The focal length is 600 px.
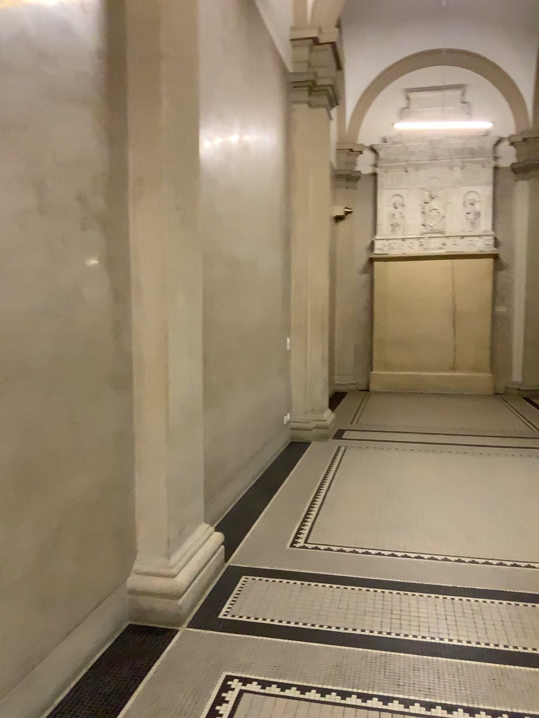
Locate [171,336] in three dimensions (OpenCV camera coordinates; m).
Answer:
(-0.51, -0.10, 3.06)

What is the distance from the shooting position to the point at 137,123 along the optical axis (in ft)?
9.29

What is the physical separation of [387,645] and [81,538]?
4.67ft

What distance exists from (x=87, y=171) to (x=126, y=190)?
0.31 metres

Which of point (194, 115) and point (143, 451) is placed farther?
point (194, 115)

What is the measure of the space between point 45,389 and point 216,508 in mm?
2380

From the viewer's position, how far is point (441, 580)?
10.9ft

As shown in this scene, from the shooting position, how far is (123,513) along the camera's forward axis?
2887 millimetres

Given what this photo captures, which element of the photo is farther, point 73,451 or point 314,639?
point 314,639

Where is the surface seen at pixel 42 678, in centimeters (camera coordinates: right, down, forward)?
(-86, 121, 225)

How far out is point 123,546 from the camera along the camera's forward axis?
114 inches

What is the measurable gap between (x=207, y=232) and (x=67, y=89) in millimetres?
1769

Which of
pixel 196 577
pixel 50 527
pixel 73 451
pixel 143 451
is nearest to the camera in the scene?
pixel 50 527

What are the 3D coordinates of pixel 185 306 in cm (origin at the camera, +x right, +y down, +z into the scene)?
(-45, -27, 318)

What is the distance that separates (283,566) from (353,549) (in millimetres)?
507

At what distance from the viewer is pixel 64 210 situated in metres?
2.34

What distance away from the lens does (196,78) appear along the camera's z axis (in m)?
3.31

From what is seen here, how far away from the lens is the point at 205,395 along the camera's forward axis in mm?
4148

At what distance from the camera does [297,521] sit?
424cm

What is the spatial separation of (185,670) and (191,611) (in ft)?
1.52

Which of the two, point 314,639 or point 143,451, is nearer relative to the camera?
point 314,639

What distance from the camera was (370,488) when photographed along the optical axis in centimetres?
495

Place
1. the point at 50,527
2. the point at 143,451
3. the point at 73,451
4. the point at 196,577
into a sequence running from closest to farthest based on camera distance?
the point at 50,527 < the point at 73,451 < the point at 143,451 < the point at 196,577
